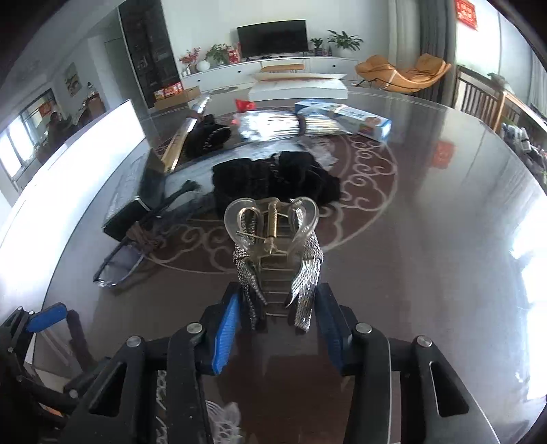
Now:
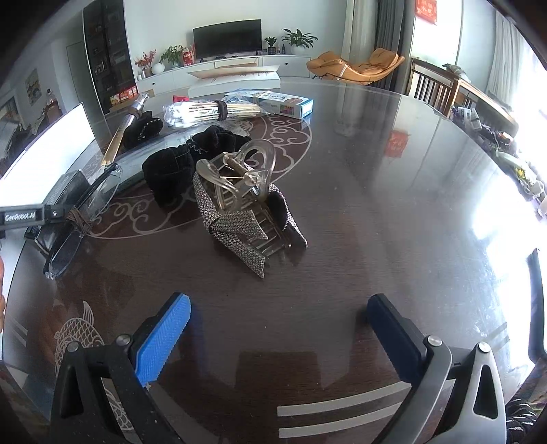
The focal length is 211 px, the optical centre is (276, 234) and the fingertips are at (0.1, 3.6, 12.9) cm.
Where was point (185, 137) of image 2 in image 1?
[262, 153]
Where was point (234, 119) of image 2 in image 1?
[313, 135]
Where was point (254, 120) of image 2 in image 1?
[333, 138]
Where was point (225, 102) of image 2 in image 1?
[304, 116]
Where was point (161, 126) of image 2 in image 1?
[229, 134]
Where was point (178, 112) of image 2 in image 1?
[255, 124]
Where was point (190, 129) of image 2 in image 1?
[267, 144]
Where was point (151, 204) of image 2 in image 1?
[228, 234]
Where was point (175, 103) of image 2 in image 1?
[248, 112]
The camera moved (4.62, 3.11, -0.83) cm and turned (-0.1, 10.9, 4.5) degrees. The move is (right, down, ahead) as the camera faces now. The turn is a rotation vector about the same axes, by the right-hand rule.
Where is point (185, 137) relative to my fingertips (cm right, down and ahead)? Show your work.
Match in image 1: (262, 153)
Lens distortion: too large to triangulate
Estimated depth ≈ 21.5 cm
Right of the camera ≈ -10.8 cm
Down from the camera ≈ -11.6 cm
Offset = (right, down, depth) - fingertips = (-10.8, -11.6, 21.5) - (0.1, 3.6, 12.9) = (-10.9, -15.2, 8.6) cm
Between the fingers? no
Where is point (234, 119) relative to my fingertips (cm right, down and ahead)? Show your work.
Match in image 1: (313, 135)
Lens distortion: too large to triangulate
Estimated depth ≈ 25.1 cm
Right of the camera ≈ -5.8 cm
Down from the camera ≈ -15.6 cm
Offset = (right, down, depth) - fingertips = (-5.8, -15.6, 25.1) - (0.1, 3.6, 12.9) = (-5.9, -19.2, 12.2) cm
Between the fingers? no
